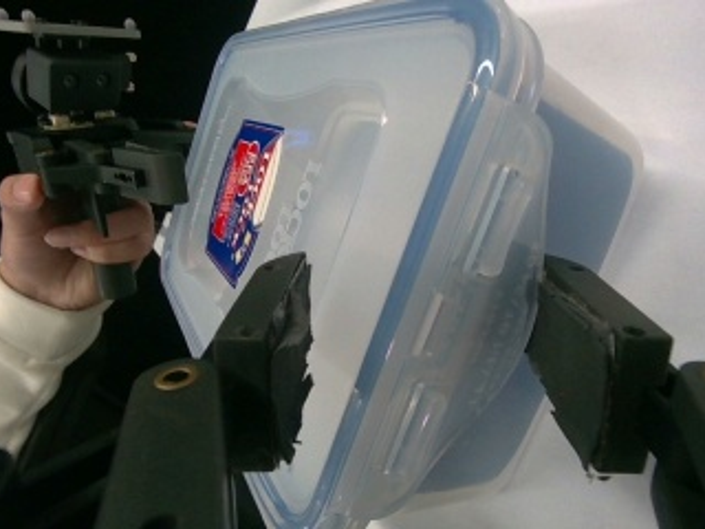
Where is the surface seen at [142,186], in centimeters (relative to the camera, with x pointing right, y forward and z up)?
(-9.9, 23.1, 3.7)

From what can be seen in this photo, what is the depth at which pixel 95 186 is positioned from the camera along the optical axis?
0.820 feet

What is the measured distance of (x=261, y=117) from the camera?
196mm

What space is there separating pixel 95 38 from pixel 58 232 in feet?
0.396

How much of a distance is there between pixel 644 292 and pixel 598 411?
0.072 m

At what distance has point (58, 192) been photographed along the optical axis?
25.0cm

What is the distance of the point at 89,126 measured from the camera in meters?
0.281

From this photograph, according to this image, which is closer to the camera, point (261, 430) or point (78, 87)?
point (261, 430)

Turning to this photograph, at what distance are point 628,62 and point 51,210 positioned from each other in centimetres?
28.9

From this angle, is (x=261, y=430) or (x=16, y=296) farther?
(x=16, y=296)

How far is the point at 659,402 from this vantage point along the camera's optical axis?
0.206 ft

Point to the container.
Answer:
[353,199]

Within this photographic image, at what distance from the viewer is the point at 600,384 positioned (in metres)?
0.067

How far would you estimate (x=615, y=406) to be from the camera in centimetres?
6.6

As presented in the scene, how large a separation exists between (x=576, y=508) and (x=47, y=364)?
342mm

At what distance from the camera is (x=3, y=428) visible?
34.6 cm

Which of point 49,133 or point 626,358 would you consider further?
point 49,133

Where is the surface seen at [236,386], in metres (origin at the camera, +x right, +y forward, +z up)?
(-0.018, 0.074, -0.019)
